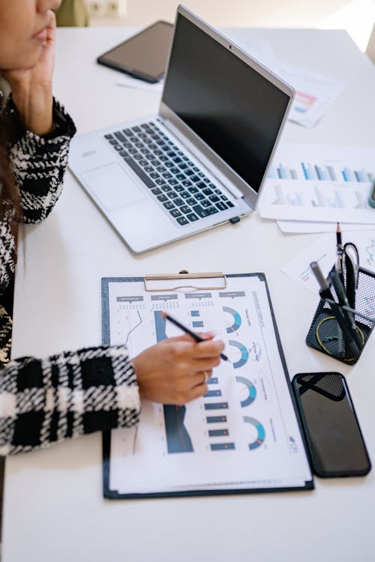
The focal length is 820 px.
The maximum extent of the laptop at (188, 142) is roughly 316 mm.
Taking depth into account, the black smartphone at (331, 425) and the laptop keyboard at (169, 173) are 452 mm apart.
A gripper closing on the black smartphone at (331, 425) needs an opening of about 63 mm.
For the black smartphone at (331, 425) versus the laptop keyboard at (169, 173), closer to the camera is the black smartphone.
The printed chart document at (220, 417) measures 219 mm across.
